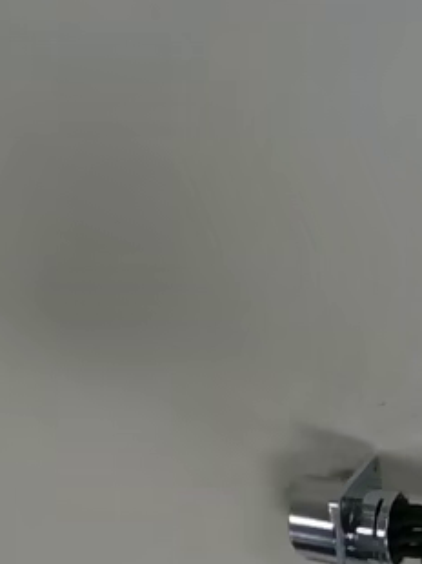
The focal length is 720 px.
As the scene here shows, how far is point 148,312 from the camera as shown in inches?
9.33

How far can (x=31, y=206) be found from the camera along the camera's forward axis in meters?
0.245

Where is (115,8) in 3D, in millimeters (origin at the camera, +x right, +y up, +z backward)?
(-31, 86, -234)

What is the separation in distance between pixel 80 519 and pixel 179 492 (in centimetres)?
4.0

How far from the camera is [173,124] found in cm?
23.1

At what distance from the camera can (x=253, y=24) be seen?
8.78 inches

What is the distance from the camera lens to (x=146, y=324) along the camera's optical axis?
0.237m

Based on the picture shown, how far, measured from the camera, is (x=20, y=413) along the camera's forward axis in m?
0.252

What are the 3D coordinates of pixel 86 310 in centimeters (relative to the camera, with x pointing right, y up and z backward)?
(-4.3, -1.0, -24.2)

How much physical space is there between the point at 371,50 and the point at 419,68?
0.014 meters

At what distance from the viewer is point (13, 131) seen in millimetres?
245

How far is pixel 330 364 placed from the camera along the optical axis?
8.76 inches

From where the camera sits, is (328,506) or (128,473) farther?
(128,473)

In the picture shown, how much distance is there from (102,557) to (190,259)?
0.368ft

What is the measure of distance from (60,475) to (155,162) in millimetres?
115

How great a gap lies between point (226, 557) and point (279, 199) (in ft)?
0.391

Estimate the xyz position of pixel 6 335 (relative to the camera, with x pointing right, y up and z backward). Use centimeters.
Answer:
(-7.4, -1.9, -25.1)

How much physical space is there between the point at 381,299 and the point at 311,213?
0.033 metres

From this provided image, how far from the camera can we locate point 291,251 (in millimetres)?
224
